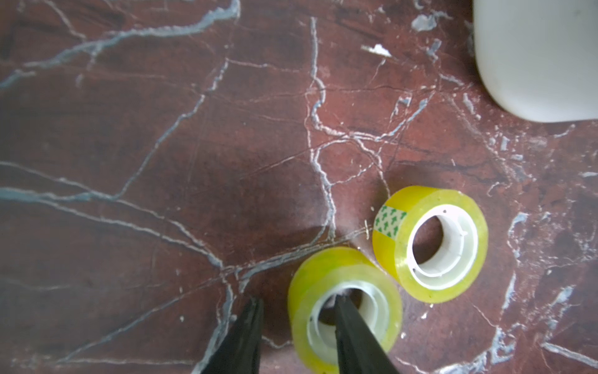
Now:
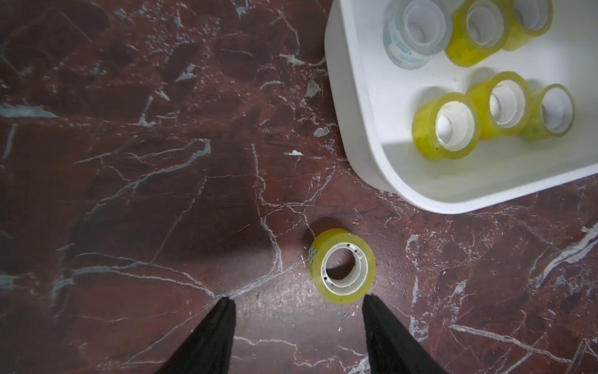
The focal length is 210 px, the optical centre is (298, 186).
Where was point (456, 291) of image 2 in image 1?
[558, 298]
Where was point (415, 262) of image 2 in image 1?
[516, 252]
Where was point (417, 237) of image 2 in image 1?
[526, 216]
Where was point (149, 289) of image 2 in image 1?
[113, 241]
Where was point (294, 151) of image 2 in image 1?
[378, 47]
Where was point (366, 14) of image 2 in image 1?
out of view
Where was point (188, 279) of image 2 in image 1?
[182, 234]
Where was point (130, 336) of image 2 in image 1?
[72, 317]
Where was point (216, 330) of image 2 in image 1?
on the gripper
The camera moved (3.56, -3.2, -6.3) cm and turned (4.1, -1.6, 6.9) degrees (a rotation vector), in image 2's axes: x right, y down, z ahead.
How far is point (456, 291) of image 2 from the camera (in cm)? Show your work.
Match in image 1: (558, 298)
Lens distortion: small, but non-square pixels can throw off triangulation
Depth by eye ≈ 18.6 cm
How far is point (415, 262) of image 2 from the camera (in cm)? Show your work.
Match in image 1: (516, 252)
Lens distortion: small
With the camera's turn undone = (516, 252) rotated by (-4.1, 1.6, -6.9) degrees = (541, 242)
Shift in x = 541 - 415 = 126 px
Pixels from centre = 541 - 298 = 243 px
Depth = (focal length * move right - pixels from centre * move ahead) / shift = (210 * 3.56 - 243 * (-6.3)) / 126 = (747.6 - (-1530.9)) / 126 = 2278.5 / 126 = 18.1 cm
